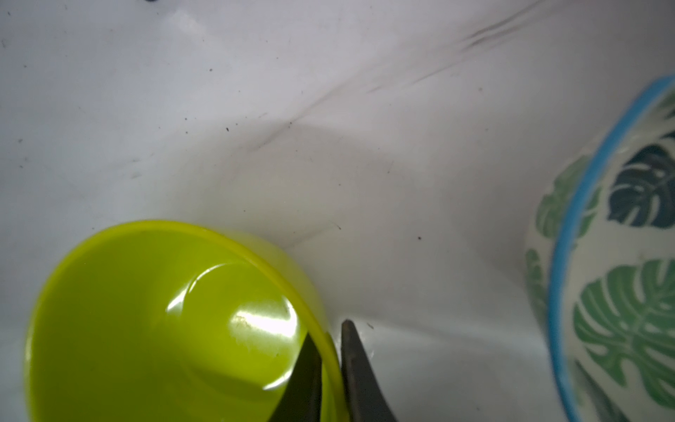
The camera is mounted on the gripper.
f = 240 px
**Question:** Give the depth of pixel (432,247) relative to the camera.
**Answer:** about 10.8 centimetres

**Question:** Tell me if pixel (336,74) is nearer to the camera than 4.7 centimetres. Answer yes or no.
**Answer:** no

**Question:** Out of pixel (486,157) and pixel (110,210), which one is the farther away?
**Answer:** pixel (110,210)

